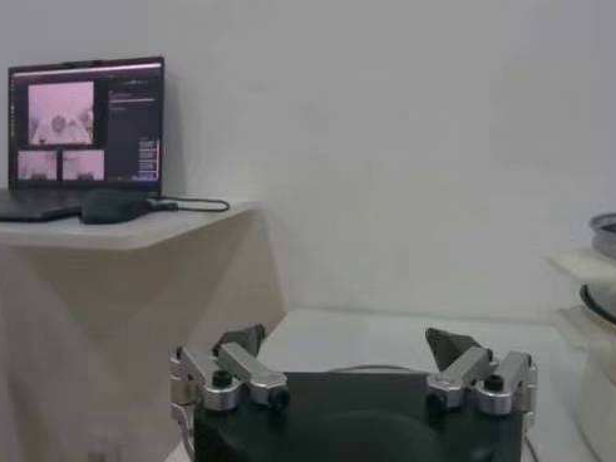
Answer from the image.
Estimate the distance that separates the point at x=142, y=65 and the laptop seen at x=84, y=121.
157 mm
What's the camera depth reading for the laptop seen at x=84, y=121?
799 mm
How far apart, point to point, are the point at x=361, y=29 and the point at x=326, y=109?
138 mm
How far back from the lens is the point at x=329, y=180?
726 mm
